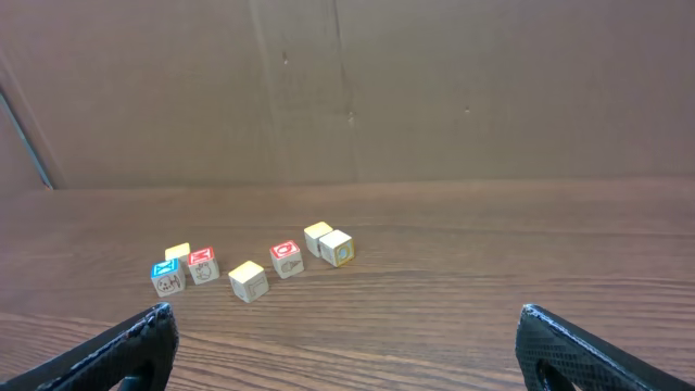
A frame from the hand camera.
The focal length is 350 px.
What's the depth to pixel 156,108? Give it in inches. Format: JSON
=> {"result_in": 28.3}
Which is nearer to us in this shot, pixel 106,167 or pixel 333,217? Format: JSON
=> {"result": "pixel 333,217"}
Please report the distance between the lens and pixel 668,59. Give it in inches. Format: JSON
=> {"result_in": 18.2}
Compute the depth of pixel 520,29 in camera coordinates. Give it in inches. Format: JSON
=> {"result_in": 19.4}
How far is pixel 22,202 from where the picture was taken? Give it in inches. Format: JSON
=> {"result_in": 32.7}
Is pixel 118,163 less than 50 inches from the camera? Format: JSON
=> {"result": true}
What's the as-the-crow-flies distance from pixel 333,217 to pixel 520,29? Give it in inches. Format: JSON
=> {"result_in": 15.0}
